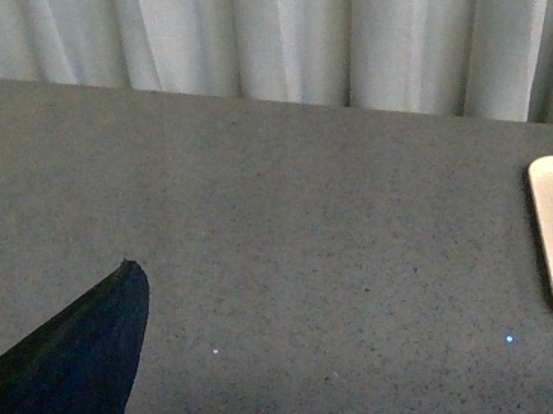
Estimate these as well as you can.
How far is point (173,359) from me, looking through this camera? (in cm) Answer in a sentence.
Relative to the camera, point (173,359) sits at a depth of 40.0 centimetres.
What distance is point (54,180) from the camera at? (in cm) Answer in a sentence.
From the lens, point (54,180) is about 59.0 centimetres away.
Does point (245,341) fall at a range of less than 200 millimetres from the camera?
nope
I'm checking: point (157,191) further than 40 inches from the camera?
nope
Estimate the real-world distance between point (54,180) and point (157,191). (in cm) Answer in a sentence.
As the crow flies, point (54,180) to point (157,191) is 10.3 centimetres.
